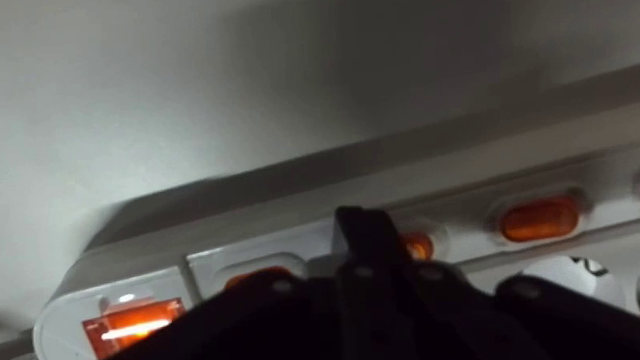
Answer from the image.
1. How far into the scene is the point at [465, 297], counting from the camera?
Roughly 12.2 centimeters.
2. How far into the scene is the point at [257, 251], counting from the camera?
Roughly 17.0 centimeters.
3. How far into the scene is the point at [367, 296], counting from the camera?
Roughly 11.8 centimeters.
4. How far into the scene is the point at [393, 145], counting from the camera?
Roughly 20.5 centimeters.
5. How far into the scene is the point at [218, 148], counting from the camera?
Roughly 20.1 centimeters.
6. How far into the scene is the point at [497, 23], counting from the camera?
Roughly 19.4 centimeters.
